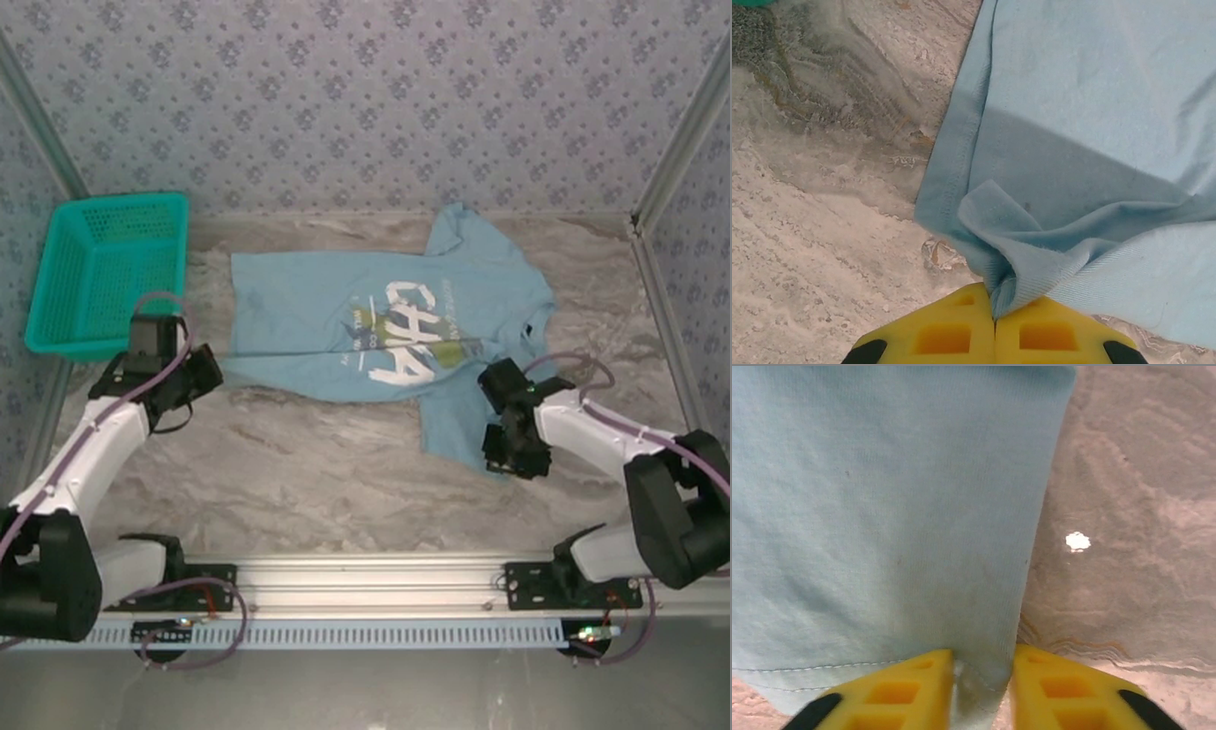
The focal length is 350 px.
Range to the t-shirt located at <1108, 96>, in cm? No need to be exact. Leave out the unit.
24
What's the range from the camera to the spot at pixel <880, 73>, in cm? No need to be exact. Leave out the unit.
19
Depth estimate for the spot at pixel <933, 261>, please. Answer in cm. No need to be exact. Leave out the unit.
19
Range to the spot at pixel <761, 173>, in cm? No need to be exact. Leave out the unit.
17
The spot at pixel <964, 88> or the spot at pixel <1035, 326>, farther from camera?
spot at pixel <964, 88>
